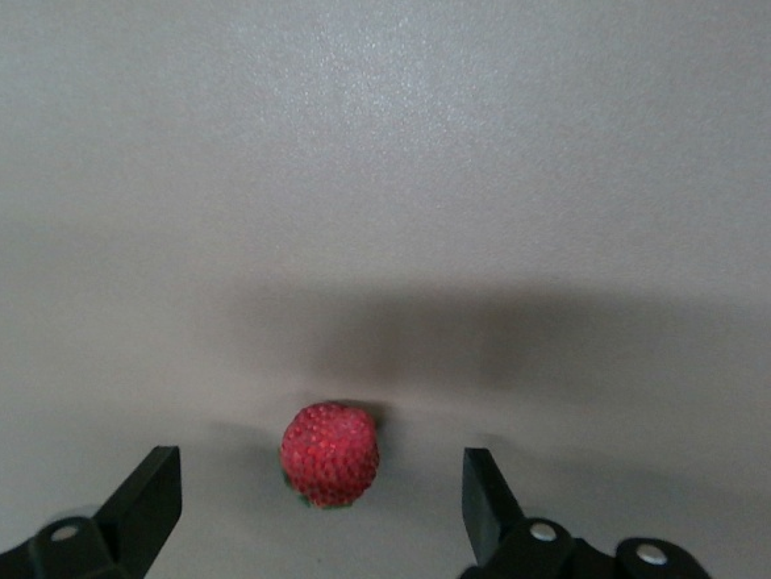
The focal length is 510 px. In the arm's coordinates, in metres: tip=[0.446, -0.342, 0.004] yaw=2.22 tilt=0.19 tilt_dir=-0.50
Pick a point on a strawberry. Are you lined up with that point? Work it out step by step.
Strawberry: at (328, 450)
Spot straight below the gripper: (322, 461)
Offset right in the picture ≈ 0.006 m
Offset up in the picture ≈ 0.013 m
Picture right, in the arm's axes = (cos(yaw), sin(yaw)) = (cos(2.22), sin(2.22)) = (-0.605, 0.797)
Picture up, in the arm's axes = (-sin(yaw), cos(yaw)) = (-0.797, -0.605)
Move = offset right × picture right + offset up × picture up = 0.006 × (-0.605, 0.797) + 0.013 × (-0.797, -0.605) = (-0.014, -0.003) m
Goal = tip + move = (0.446, -0.342) + (-0.014, -0.003) = (0.432, -0.345) m
Distance to move = √((-0.014)² + (-0.003)²) = 0.014 m
Lined up (within 0.02 m)? 0.014 < 0.02, so yes
